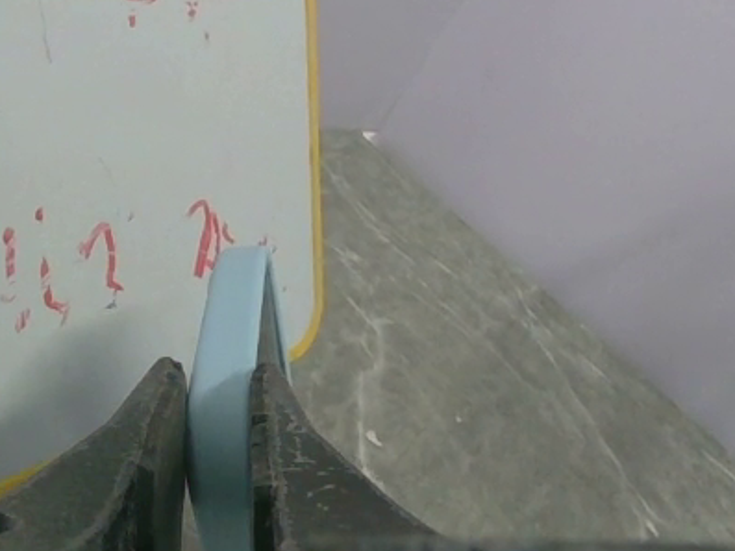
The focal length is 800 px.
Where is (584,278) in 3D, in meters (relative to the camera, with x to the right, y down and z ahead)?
(0.188, 0.003, 0.741)

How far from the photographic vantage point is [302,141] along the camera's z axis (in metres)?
0.362

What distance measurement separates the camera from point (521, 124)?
0.748 metres

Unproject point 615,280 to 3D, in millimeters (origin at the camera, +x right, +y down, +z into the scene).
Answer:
(211, 4, 729)

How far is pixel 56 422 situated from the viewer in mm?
242

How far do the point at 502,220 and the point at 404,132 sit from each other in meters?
0.131

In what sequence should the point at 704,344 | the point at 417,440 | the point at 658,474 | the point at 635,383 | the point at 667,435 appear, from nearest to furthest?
1. the point at 417,440
2. the point at 658,474
3. the point at 667,435
4. the point at 635,383
5. the point at 704,344

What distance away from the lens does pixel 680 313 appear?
0.708 m

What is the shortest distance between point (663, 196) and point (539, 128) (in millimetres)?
119

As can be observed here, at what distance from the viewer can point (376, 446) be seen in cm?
39.4

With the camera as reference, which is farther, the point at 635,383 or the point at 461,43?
the point at 461,43

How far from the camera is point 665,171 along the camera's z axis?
69.7cm

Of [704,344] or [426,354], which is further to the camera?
[704,344]

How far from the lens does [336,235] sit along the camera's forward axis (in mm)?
554

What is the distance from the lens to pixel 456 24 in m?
0.762

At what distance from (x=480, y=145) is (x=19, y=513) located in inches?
28.33

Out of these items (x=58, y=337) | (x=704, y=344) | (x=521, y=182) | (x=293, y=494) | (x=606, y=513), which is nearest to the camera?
(x=293, y=494)

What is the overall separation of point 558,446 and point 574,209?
296 mm

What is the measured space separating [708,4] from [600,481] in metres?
0.395

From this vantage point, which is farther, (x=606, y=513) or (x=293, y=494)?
(x=606, y=513)

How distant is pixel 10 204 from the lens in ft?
0.727

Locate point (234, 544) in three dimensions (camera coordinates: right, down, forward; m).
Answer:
(-0.023, 0.047, 0.136)

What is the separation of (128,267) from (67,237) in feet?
0.098
